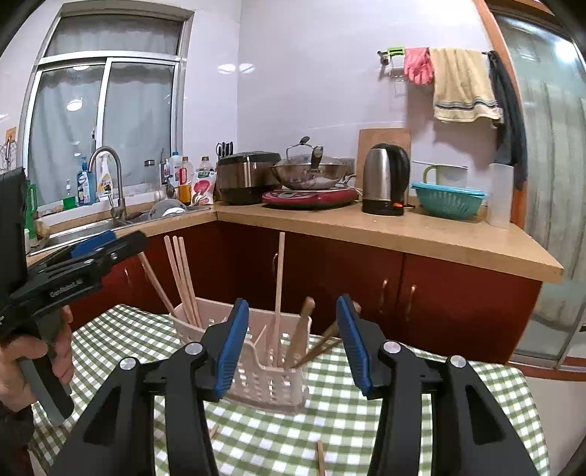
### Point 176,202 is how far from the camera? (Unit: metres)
Point 176,202 sits 0.945 m from the camera.

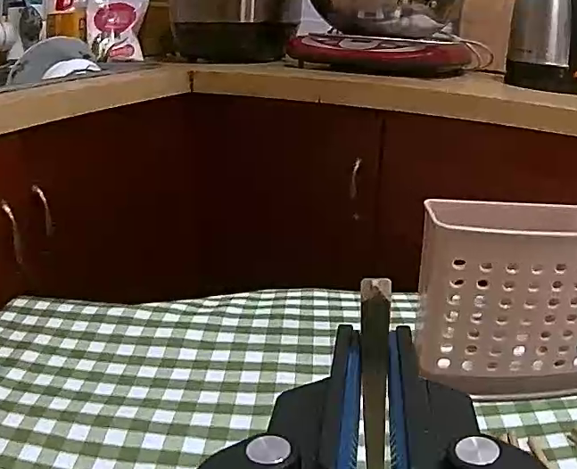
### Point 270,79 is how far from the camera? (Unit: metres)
Point 270,79 sits 0.860 m from the camera.

